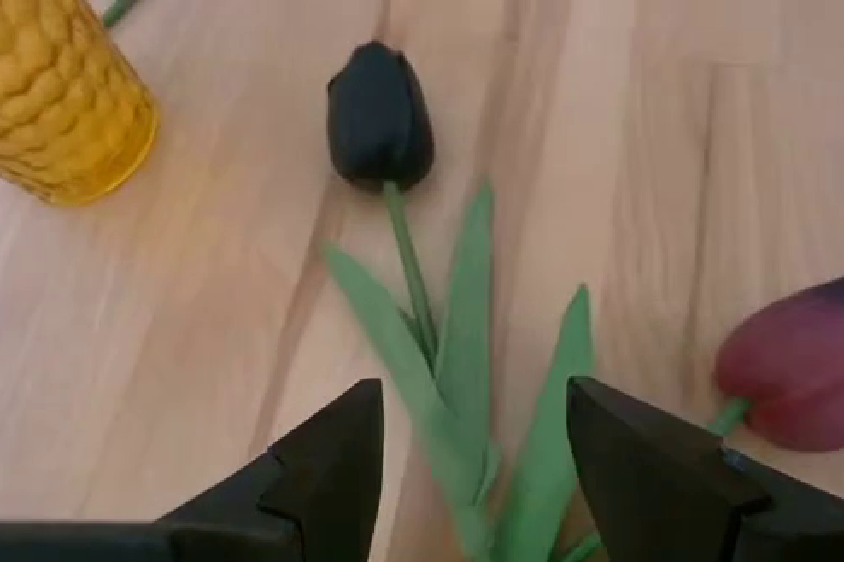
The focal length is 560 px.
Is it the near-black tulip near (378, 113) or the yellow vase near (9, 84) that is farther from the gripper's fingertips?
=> the yellow vase
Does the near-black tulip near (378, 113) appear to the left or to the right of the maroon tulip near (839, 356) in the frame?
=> left
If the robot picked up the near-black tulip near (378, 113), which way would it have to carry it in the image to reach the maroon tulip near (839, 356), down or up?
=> down
